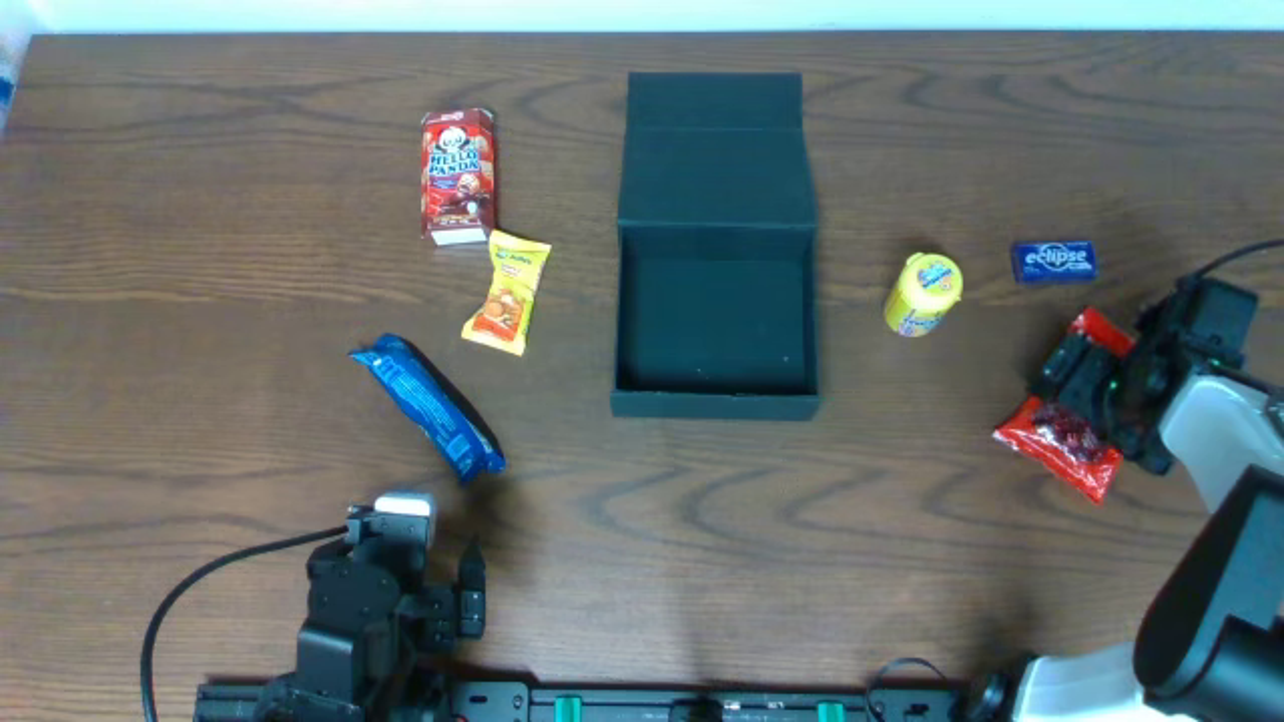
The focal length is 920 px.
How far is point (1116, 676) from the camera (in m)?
0.55
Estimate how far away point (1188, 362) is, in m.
0.63
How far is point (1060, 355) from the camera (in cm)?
83.8
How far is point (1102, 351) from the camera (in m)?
0.81
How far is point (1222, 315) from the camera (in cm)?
68.7
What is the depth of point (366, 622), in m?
0.57
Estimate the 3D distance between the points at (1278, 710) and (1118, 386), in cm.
37.3
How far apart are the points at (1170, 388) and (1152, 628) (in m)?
0.22
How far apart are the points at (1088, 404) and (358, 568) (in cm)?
62.8
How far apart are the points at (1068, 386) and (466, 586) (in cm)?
54.9
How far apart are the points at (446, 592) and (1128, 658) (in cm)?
45.9
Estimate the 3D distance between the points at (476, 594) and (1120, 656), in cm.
45.1
